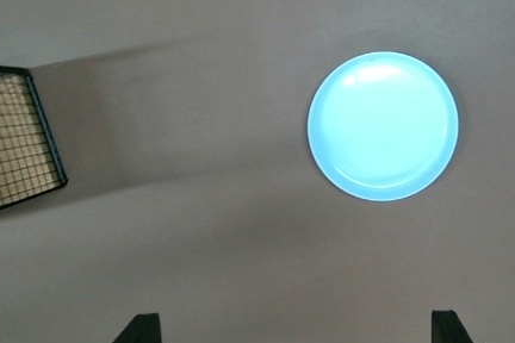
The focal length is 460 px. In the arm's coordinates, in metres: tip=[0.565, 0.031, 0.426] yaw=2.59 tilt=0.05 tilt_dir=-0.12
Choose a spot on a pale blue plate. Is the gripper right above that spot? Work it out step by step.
Pale blue plate: at (384, 118)
Spot straight below the gripper: (330, 154)
Gap right in the picture: about 0.069 m
Gap up in the picture: about 0.045 m
Picture right, in the arm's axes = (cos(yaw), sin(yaw)) = (cos(2.59), sin(2.59)) = (-0.852, 0.524)
Picture up, in the arm's axes = (-sin(yaw), cos(yaw)) = (-0.524, -0.852)
Move = gap right * picture right + gap up * picture up = 0.069 * (-0.852, 0.524) + 0.045 * (-0.524, -0.852) = (-0.082, -0.002) m
Goal = tip + move = (0.565, 0.031) + (-0.082, -0.002) = (0.483, 0.029) m
Distance to move = sqrt((-0.082)^2 + (-0.002)^2) = 0.082 m
Lined up (within 0.02 m)? 0.082 >= 0.02, so no
